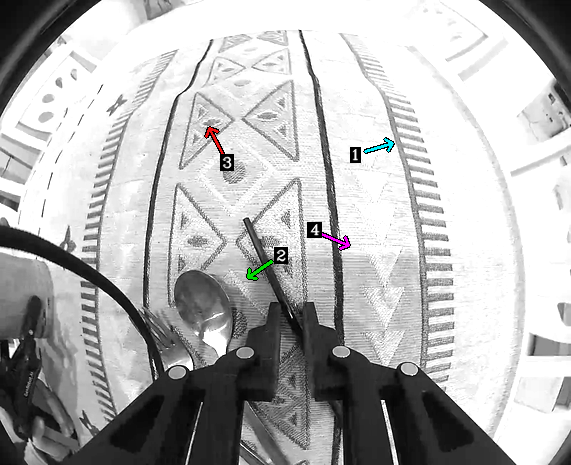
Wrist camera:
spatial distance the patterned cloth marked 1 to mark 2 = 5.5 inches.
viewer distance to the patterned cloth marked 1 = 5.3 inches.
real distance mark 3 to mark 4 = 5.2 inches.
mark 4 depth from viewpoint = 4.9 inches.
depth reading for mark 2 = 4.9 inches.
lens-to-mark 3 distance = 5.6 inches.
